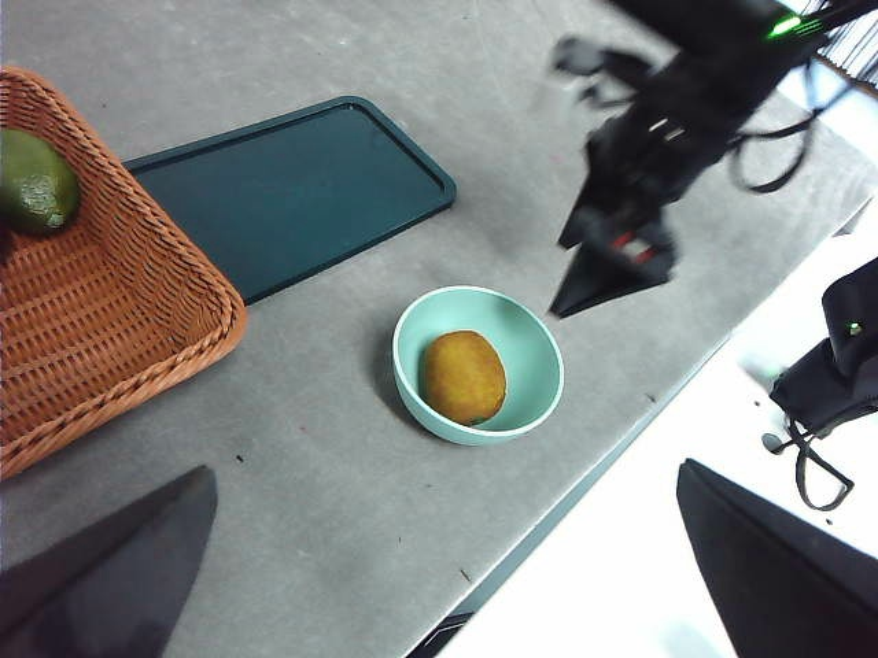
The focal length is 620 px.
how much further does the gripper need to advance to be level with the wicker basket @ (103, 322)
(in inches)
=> Approximately 11.1 inches.
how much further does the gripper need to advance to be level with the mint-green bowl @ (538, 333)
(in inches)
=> Approximately 12.5 inches.
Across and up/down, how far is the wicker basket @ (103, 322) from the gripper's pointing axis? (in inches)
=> Left: 9.0 inches, down: 2.7 inches.
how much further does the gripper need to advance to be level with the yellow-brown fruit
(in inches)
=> Approximately 10.9 inches.
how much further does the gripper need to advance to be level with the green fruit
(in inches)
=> Approximately 12.0 inches.
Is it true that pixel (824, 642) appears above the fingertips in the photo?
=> No.
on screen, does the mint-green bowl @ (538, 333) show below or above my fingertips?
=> Above.
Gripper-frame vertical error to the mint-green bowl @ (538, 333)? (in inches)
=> Down: 3.5 inches.
